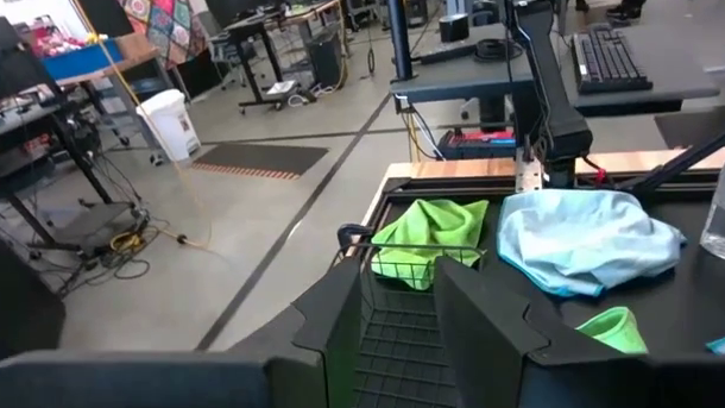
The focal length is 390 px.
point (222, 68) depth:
6.00m
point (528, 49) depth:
0.74m
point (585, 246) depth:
0.60m
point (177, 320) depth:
2.04m
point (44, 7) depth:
4.23m
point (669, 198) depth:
0.70m
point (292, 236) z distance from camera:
2.42m
